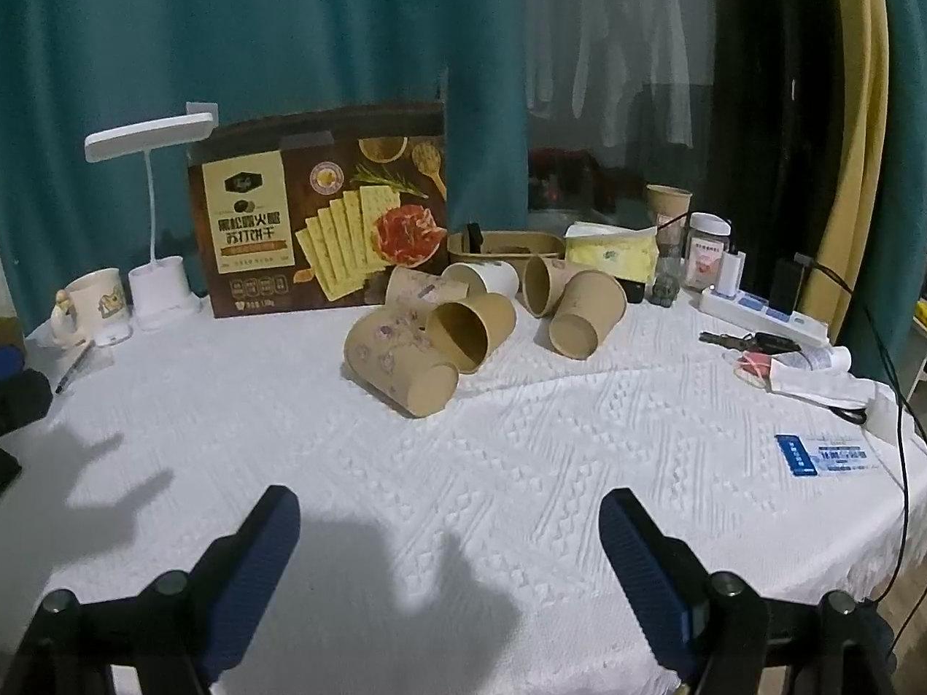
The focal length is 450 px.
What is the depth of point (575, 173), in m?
0.983
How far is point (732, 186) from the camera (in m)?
0.953
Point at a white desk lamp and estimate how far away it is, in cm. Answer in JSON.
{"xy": [162, 296], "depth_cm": 55.2}
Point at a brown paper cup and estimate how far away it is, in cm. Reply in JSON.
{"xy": [385, 348], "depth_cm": 36.0}
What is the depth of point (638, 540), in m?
0.089
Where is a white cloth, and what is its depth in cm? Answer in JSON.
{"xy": [449, 605], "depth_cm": 22.4}
